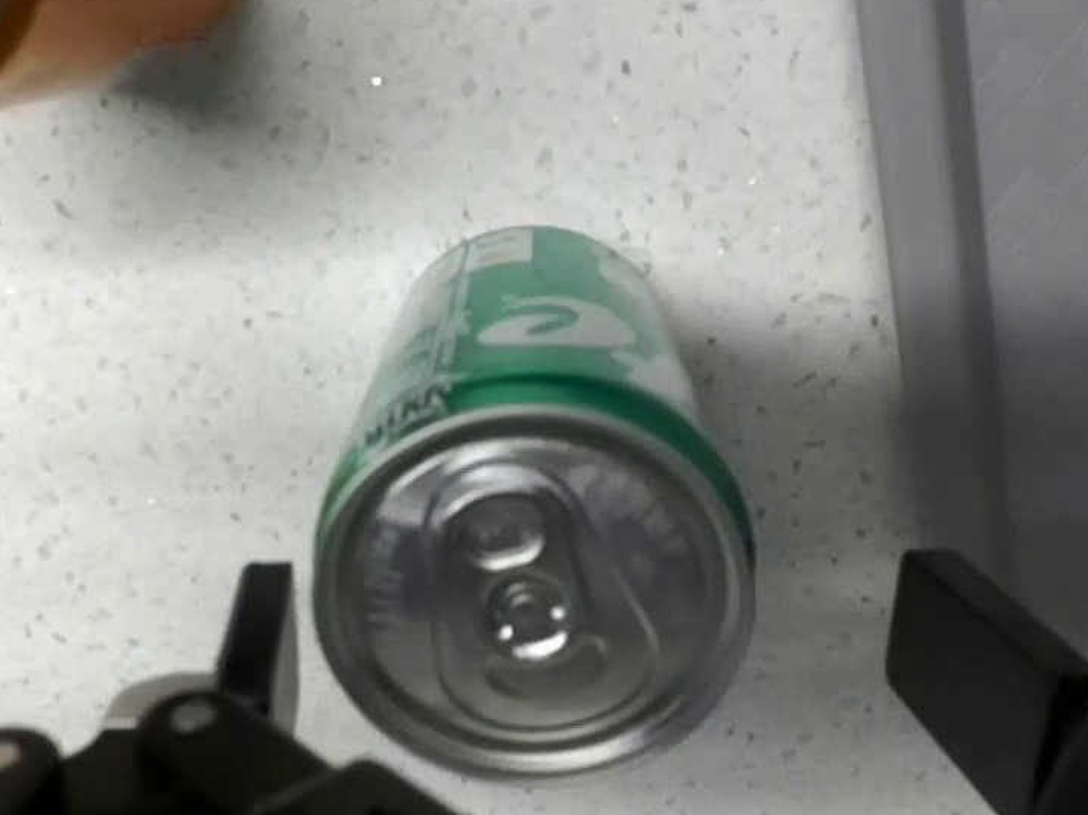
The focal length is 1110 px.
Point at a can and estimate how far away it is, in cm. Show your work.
Pixel: (534, 535)
Endpoints: (316, 601), (708, 432)
Size in pixels = √((708 - 316)² + (601 - 432)²) = 427 px
Physical size ≈ 5.3 cm
Distance from the camera = focal length × physical size / size in pixels = 1110 × 5.3 / 427 = 13.8 cm
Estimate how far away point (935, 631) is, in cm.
14.6
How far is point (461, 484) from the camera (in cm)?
13.3
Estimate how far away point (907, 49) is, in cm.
18.4
